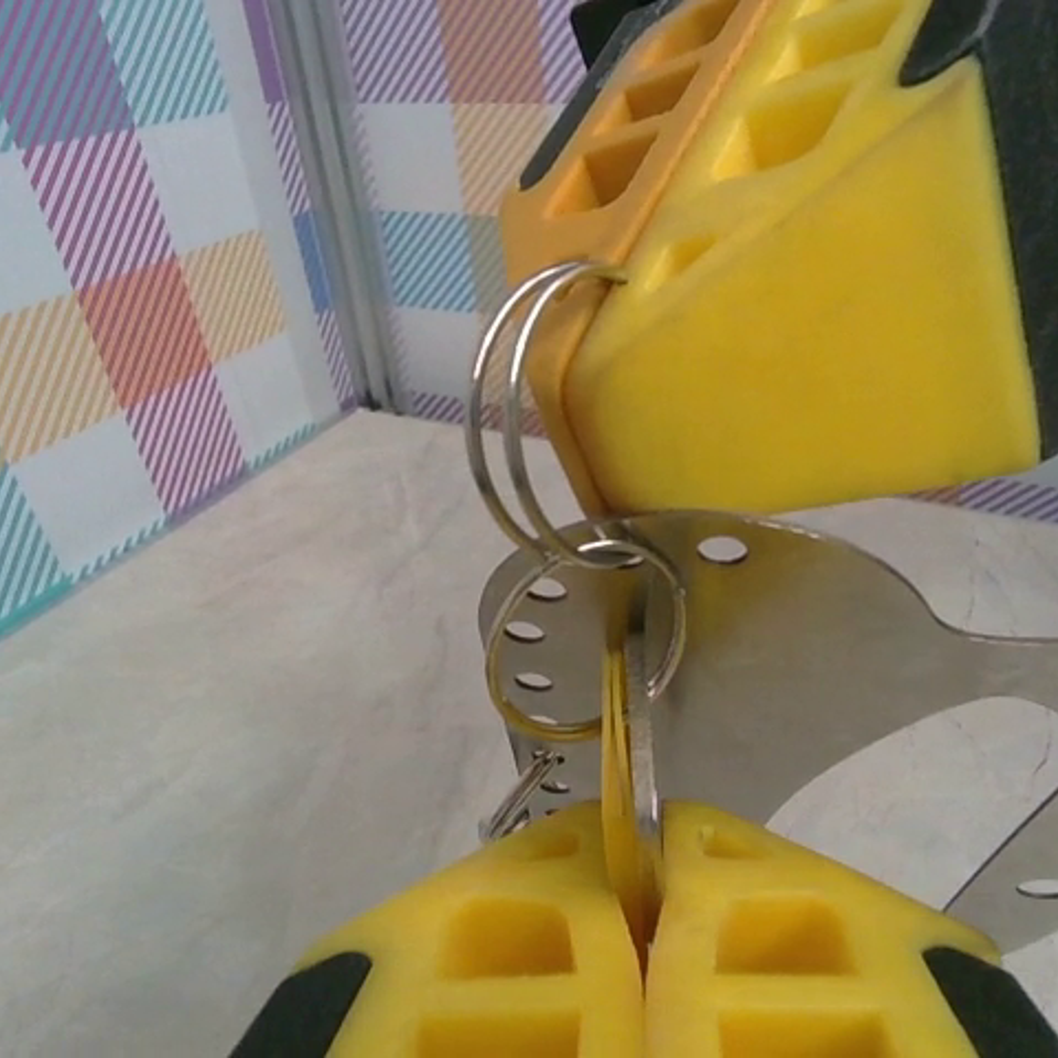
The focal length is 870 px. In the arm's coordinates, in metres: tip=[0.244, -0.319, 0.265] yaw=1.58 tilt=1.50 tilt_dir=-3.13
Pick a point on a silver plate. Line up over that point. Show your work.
Silver plate: pixel (816, 655)
Going straight down, the gripper lands at: (642, 859)
Gap right in the image ≈ 0.021 m
Gap up in the image ≈ 0.019 m
Image right, in the arm's axes = (cos(yaw), sin(yaw)) = (cos(1.58), sin(1.58)) = (-0.009, 1.000)
Image up, in the arm's axes = (-sin(yaw), cos(yaw)) = (-1.000, -0.009)
Move = gap right × image right + gap up × image up = 0.021 × (-0.009, 1.000) + 0.019 × (-1.000, -0.009) = (-0.019, 0.021) m
New position = tip + move = (0.244, -0.319) + (-0.019, 0.021) = (0.225, -0.298) m
Length of the move = √((-0.019)² + 0.021²) = 0.028 m
Lined up already (within 0.02 m)? 0.028 ≥ 0.02, so no
